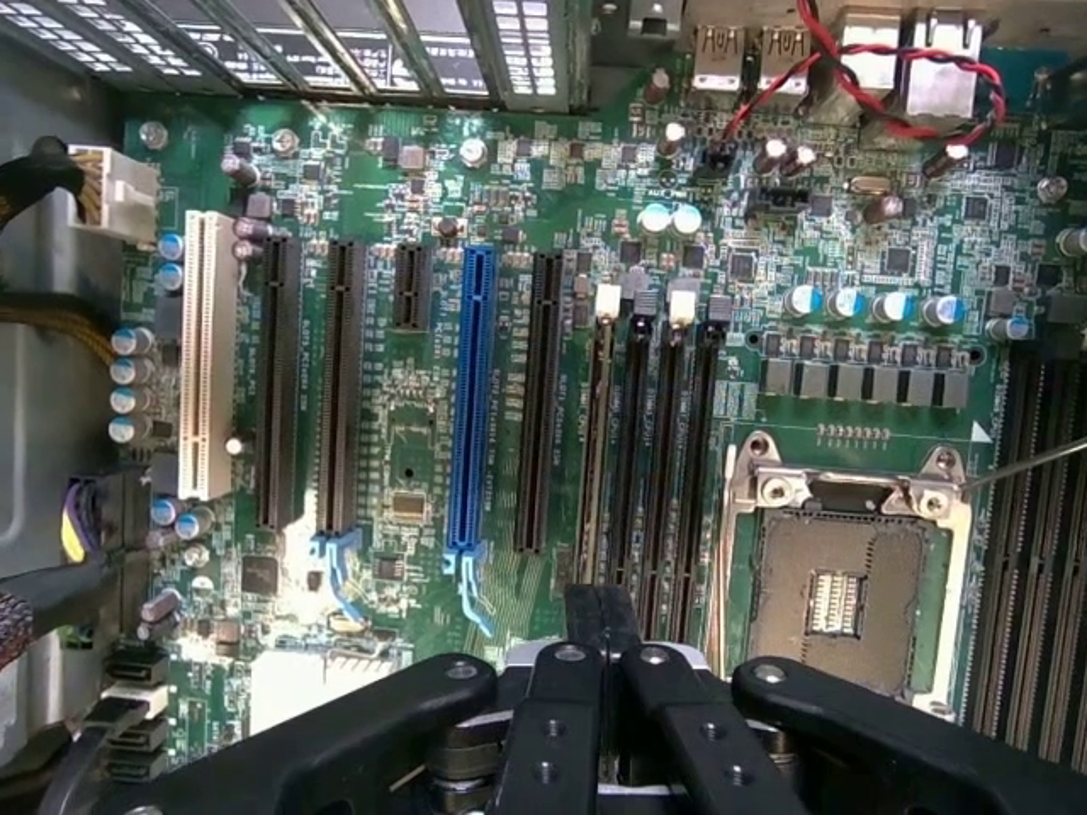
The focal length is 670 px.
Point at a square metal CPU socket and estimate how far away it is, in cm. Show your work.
Position in the image: (844, 578)
Edges: (725, 553), (964, 582)
Span in pixels = sqrt((964 - 725)**2 + (582 - 553)**2) = 241 px
True span ~ 7.5 cm
Distance from the camera = focal length * true span / span in pixels = 670 * 7.5 / 241 = 20.9 cm
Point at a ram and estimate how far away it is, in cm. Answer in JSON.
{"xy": [597, 459], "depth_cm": 20.3}
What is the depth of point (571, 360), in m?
0.205
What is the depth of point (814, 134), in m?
0.196
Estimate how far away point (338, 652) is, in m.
0.213
